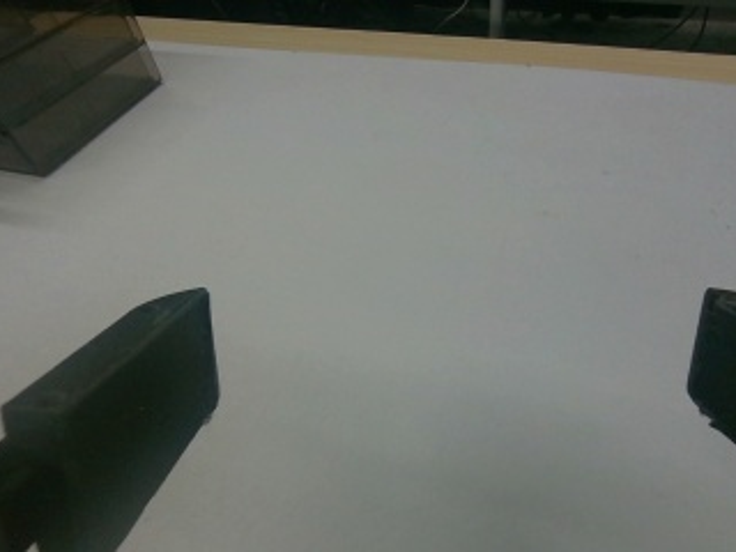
Q1. is the box near 21,93 closer than 800 millimetres to the camera
Answer yes or no.
A1. Yes

Q2. For this image, is the spot at 150,516 less than 100 millimetres away from the camera? Answer yes or no.
A2. No

Q3. Compare the spot at 330,198 with the spot at 580,463: which one is closer to the camera?
A3. The spot at 580,463

Q4. How far off is the box near 21,93 from the spot at 472,445? (in mm)
A4. 333 millimetres

Q5. Which of the spot at 451,320 and the spot at 525,417 is at the front, depth-wise?
A5. The spot at 525,417

Q6. distance from camera to the spot at 525,412? (in mm)
A6. 188 millimetres

